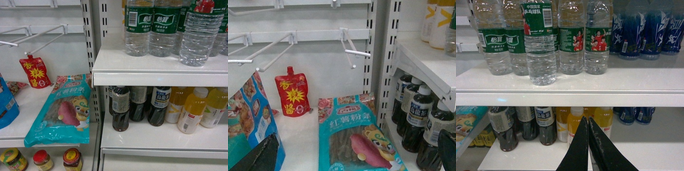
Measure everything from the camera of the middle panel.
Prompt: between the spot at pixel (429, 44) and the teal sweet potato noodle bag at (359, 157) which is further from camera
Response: the spot at pixel (429, 44)

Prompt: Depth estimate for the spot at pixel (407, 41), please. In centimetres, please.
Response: around 60.6 cm

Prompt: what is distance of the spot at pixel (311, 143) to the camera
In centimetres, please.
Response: around 54.3 cm

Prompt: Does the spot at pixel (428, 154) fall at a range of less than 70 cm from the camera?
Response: yes

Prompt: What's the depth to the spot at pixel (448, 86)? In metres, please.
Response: around 0.324 m

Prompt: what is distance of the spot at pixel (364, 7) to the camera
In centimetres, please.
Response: around 59.1 cm

